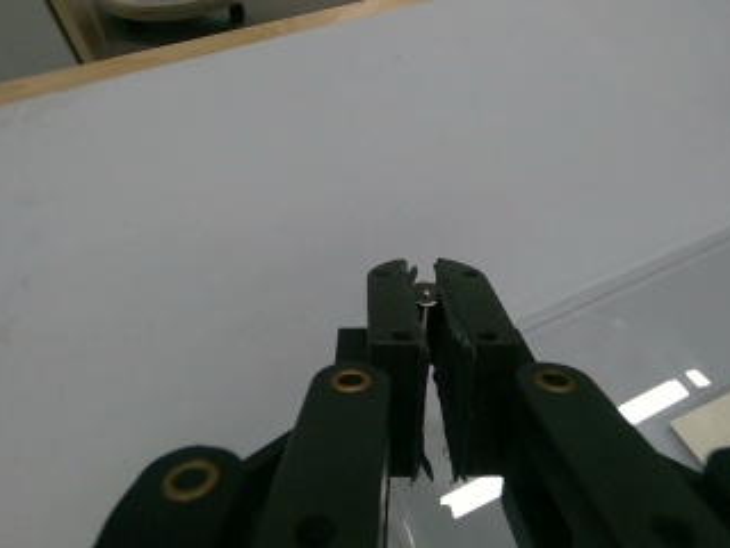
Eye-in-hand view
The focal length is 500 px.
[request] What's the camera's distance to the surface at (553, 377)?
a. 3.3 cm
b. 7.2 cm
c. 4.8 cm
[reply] b
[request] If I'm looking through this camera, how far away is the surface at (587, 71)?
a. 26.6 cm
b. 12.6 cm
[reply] a
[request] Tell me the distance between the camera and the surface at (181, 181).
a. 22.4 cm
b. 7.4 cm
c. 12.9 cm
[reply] a
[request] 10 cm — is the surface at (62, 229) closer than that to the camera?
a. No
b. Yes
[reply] a
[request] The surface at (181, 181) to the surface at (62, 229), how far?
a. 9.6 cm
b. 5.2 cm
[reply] b
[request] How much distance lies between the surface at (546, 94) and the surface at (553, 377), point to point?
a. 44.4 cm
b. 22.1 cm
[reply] b
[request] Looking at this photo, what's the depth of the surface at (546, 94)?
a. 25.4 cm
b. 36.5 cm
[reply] a
